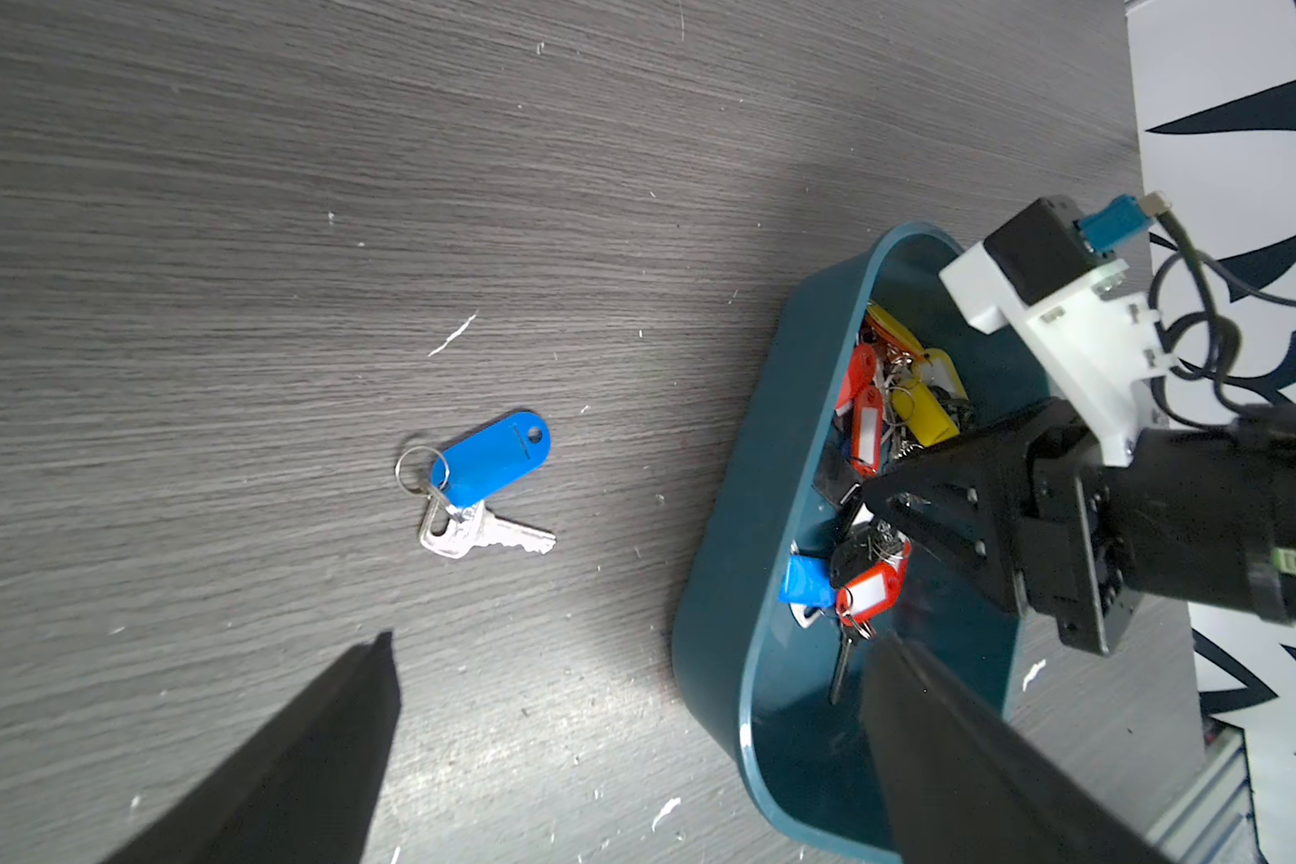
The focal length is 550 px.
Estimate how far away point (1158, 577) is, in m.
0.185
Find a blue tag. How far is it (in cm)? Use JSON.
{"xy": [501, 454], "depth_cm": 21.4}
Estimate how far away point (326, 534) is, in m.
0.187
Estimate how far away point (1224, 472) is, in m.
0.172
